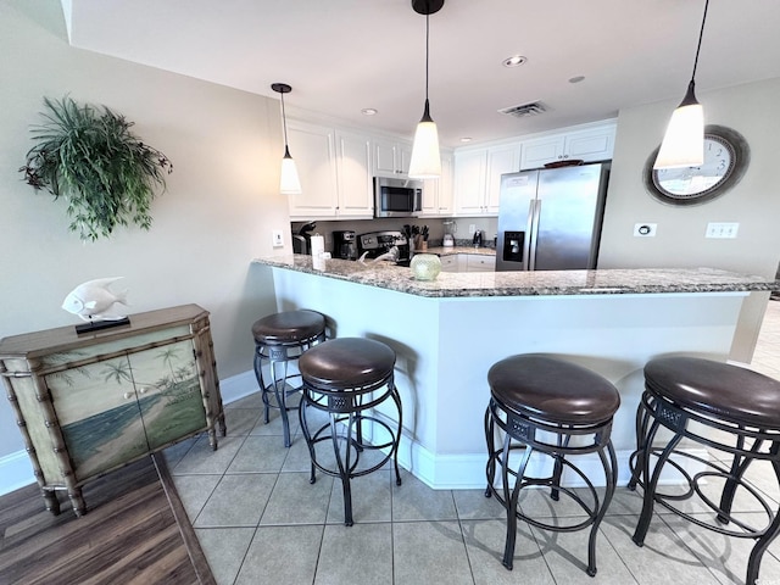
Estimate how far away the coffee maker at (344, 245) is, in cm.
341.4
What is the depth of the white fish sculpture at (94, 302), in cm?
148.8
